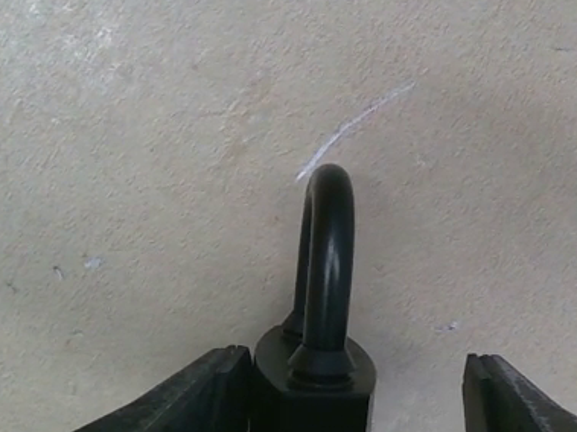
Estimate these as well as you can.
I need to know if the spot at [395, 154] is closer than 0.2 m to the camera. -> Yes.
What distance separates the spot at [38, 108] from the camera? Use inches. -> Approximately 6.2 in.
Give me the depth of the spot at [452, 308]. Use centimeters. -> Approximately 16.8 cm.
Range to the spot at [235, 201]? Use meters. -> Approximately 0.163 m.
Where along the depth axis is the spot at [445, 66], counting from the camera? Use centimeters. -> Approximately 15.9 cm.
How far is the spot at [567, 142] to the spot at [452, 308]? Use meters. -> Approximately 0.053 m.
